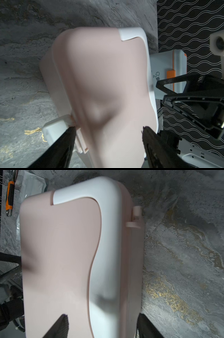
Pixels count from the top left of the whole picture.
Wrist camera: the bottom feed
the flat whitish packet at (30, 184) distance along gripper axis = 0.360 meters
